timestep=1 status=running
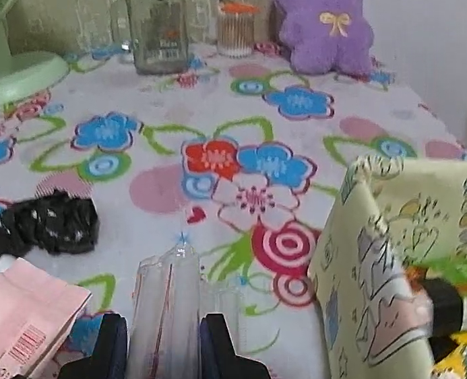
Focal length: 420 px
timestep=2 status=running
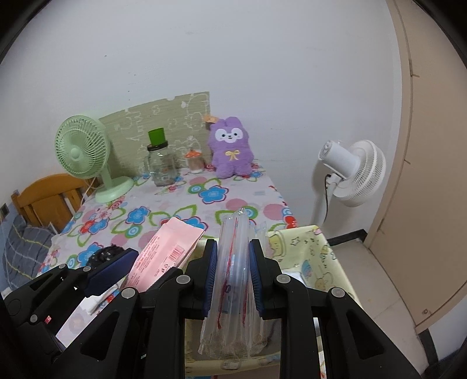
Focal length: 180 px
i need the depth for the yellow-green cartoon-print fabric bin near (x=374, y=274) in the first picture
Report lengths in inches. Looks like 6.0in.
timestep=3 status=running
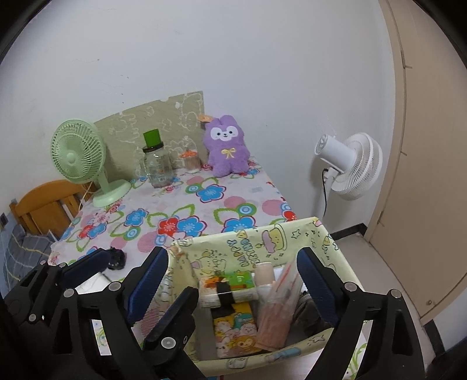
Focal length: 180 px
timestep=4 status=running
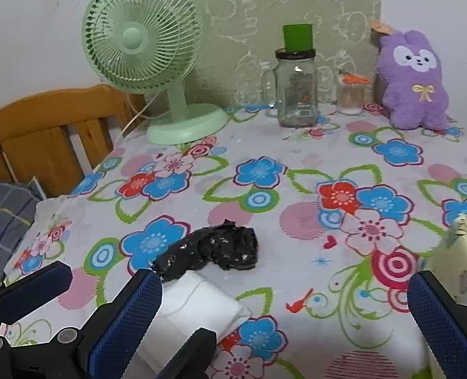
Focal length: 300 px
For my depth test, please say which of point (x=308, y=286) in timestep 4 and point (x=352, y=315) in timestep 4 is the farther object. I think point (x=308, y=286) in timestep 4.
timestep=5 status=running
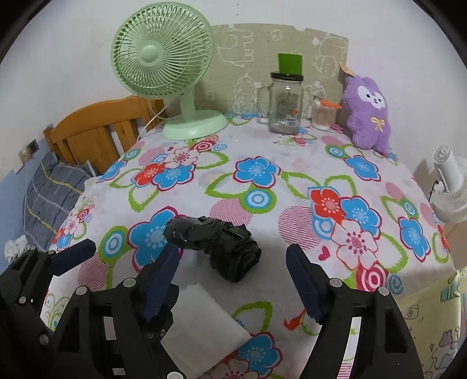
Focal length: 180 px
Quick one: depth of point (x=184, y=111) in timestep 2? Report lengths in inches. Around 22.8in.
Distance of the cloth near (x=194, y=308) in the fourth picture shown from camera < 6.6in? Nope.
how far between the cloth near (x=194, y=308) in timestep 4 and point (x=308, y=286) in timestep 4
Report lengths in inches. Looks like 4.0in.
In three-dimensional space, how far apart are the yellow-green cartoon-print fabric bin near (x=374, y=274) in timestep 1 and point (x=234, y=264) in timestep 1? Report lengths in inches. 5.3in or so.
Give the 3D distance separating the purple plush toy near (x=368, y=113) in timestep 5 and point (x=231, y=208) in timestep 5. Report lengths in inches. Estimated: 15.4in.
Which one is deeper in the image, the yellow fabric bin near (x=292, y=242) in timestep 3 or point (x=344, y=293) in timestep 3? The yellow fabric bin near (x=292, y=242) in timestep 3 is further.
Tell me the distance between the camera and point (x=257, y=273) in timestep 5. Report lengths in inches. It's roughly 6.5in from the lens.
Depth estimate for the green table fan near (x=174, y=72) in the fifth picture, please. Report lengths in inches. About 10.0in.
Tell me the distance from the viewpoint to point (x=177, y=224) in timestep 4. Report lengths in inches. Roughly 13.8in.
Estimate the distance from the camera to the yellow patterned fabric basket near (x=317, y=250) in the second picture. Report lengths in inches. It's about 8.2in away.
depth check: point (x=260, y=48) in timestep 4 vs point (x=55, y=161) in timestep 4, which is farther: The more distant is point (x=55, y=161) in timestep 4.
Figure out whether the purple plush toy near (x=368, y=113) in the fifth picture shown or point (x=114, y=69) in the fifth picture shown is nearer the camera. I'd say point (x=114, y=69) in the fifth picture shown.
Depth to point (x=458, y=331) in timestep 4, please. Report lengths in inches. Maybe 2.4in.
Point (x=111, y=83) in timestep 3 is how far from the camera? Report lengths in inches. The depth is 17.7in.
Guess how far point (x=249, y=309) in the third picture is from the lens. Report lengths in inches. Its depth is about 7.5in.
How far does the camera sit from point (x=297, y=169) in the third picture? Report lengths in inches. I'd estimate 30.5in.
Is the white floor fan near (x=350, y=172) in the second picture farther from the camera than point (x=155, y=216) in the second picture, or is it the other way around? The white floor fan near (x=350, y=172) in the second picture is further away.
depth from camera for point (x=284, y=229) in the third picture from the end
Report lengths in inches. Somewhere near 8.7in.
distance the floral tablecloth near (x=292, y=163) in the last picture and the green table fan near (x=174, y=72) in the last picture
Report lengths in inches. About 10.5in.
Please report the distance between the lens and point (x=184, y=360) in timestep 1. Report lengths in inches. 4.2in.
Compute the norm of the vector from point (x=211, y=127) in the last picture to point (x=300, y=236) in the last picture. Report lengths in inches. Just about 12.5in.
